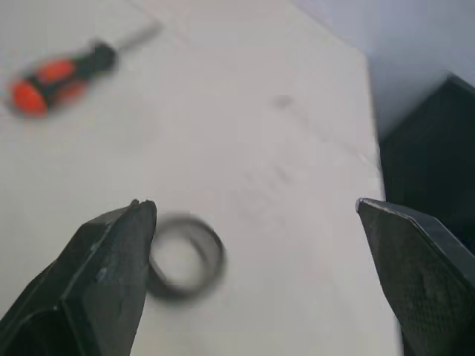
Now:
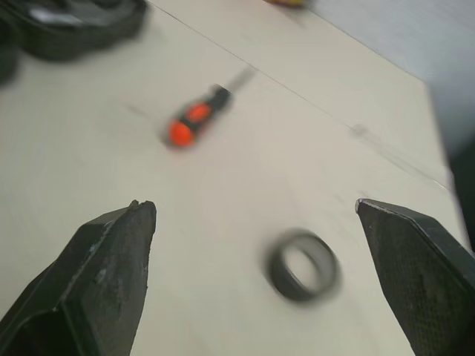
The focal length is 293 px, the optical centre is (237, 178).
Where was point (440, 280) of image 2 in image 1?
on the gripper
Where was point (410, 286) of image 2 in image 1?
on the gripper
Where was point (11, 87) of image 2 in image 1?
out of view
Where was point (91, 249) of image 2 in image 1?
on the gripper
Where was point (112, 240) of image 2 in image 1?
on the gripper
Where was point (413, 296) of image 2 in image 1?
on the gripper
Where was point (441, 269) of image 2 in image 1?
on the gripper
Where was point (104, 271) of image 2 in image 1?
on the gripper
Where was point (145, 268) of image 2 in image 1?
on the gripper
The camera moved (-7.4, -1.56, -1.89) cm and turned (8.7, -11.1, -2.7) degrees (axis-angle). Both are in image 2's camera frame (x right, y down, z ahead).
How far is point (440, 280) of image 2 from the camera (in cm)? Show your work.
In image 1: it moves with the camera, so can't triangulate
Estimated depth ≈ 6.0 cm
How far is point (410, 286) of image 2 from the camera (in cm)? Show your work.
In image 1: it moves with the camera, so can't triangulate
Estimated depth ≈ 7.1 cm
